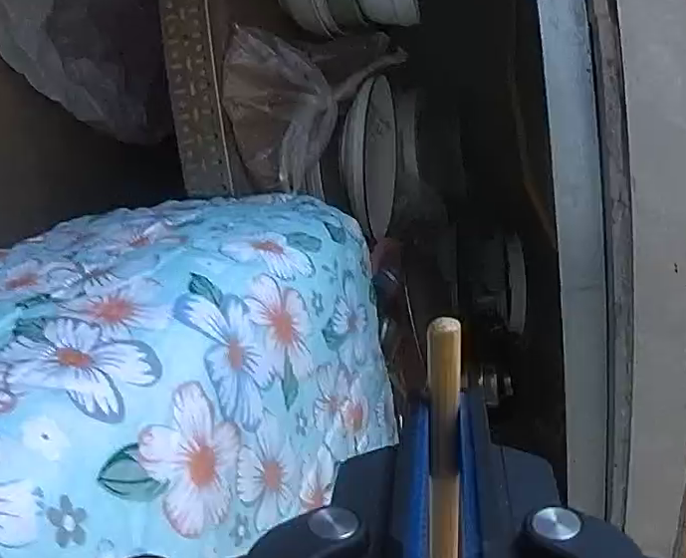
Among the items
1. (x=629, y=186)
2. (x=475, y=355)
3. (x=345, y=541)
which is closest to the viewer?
(x=345, y=541)

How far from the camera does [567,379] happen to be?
50.9 centimetres

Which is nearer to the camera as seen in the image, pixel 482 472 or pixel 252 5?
pixel 482 472

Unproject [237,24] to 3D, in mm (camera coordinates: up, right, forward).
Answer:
(250, -112, 569)

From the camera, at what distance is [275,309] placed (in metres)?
0.371

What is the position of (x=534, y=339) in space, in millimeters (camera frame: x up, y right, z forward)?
(-98, 302, 940)

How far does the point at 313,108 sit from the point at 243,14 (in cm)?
12.4

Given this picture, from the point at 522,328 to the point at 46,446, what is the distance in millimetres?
782

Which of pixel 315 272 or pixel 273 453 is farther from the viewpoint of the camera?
pixel 315 272

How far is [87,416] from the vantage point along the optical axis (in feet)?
0.742

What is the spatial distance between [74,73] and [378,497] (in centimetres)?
82.6

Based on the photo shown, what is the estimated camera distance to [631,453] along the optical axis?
0.457 m

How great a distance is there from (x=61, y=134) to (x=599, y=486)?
2.646 feet

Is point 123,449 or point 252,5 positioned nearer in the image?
point 123,449

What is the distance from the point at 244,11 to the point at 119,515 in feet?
1.687

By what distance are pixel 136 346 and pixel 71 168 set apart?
0.645m

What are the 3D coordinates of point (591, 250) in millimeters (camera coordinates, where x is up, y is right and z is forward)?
(22, 198, 461)

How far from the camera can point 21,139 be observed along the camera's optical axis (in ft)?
2.389

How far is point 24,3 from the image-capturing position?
66.5cm

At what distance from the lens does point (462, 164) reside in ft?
2.986

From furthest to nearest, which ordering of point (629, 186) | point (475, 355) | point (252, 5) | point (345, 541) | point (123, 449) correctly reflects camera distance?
point (475, 355) → point (252, 5) → point (629, 186) → point (123, 449) → point (345, 541)

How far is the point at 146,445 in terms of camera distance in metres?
0.241

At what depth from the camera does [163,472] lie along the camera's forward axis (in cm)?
24.3
